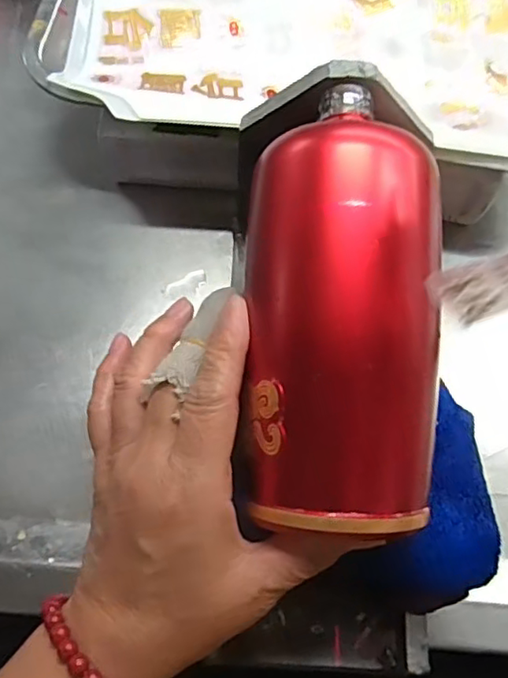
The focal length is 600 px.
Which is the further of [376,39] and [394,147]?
[376,39]

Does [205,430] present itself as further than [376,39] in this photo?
No

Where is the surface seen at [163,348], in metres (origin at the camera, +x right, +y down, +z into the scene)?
(-0.040, 0.004, 0.265)

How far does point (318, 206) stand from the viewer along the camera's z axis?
24.7 cm

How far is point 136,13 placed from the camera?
377 millimetres

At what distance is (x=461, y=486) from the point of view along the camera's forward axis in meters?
0.279

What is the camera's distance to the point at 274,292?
0.246 metres

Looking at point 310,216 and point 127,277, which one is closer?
point 310,216

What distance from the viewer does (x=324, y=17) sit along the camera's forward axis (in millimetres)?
388

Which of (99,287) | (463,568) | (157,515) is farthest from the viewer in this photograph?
(99,287)

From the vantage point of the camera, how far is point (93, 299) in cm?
36.2

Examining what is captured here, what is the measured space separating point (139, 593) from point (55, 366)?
0.160 metres

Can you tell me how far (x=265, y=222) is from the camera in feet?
0.829

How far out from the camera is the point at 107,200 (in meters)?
0.386

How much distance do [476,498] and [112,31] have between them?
34.1cm

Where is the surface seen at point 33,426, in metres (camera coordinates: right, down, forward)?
(-0.123, 0.049, 0.335)

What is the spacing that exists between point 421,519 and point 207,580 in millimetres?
87

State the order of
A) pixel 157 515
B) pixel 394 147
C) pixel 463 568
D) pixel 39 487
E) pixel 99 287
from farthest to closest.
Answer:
pixel 99 287 > pixel 39 487 > pixel 463 568 > pixel 394 147 > pixel 157 515

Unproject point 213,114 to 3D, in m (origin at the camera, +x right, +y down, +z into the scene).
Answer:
(-0.023, -0.123, 0.328)

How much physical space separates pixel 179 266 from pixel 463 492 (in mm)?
205

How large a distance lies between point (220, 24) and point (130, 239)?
15.0cm

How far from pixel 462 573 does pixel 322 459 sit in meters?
0.103

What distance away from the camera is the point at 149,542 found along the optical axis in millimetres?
226
